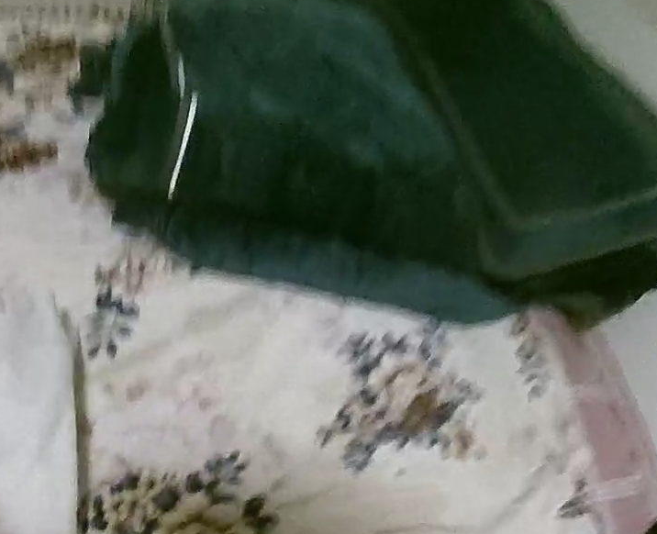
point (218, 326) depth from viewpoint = 55cm
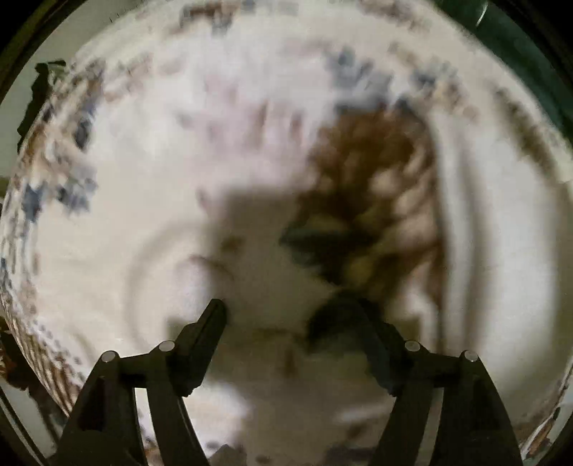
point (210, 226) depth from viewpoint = 10cm
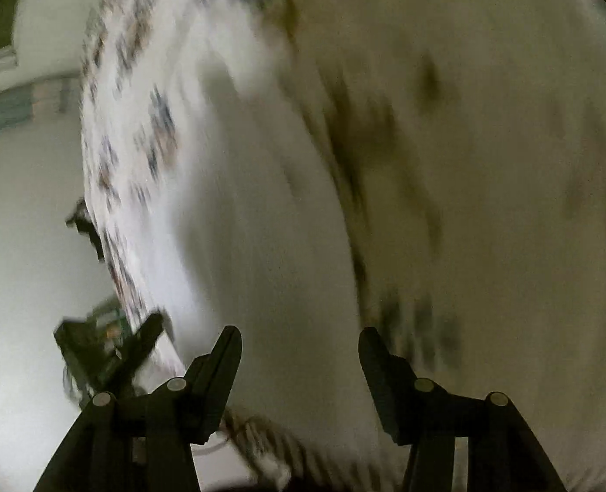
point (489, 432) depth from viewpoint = 5cm
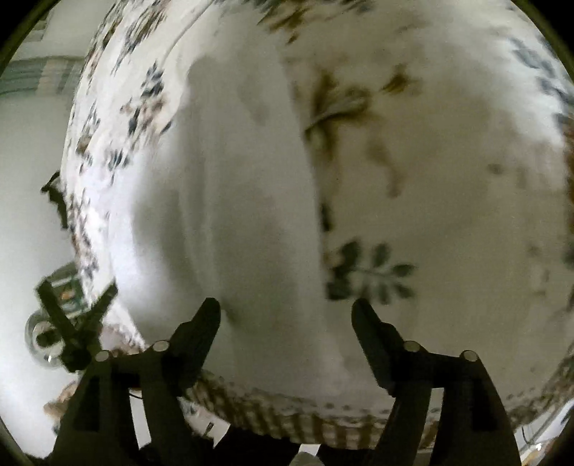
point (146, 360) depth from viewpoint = 5cm
